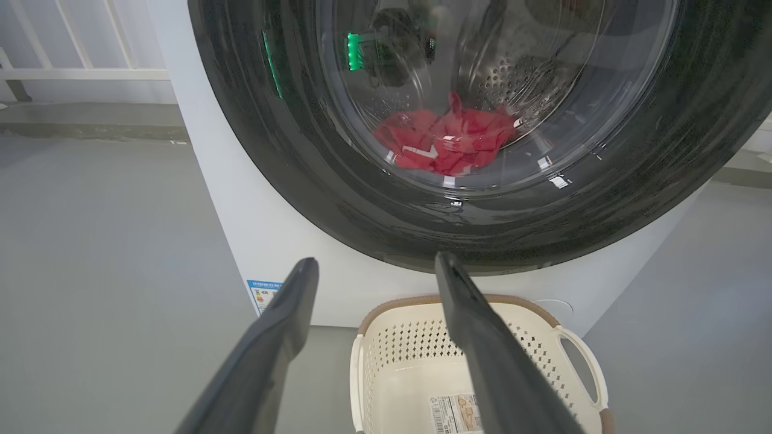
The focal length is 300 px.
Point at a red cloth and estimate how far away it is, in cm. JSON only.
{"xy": [449, 143], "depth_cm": 33.8}
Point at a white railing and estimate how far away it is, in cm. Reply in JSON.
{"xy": [105, 74], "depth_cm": 86.7}
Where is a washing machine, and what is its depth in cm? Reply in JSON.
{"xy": [505, 131], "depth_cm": 33.7}
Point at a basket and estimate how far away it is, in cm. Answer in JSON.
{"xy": [408, 378], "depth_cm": 43.5}
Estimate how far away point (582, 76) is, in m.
0.287
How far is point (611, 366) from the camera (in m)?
0.471
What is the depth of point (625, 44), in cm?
25.0
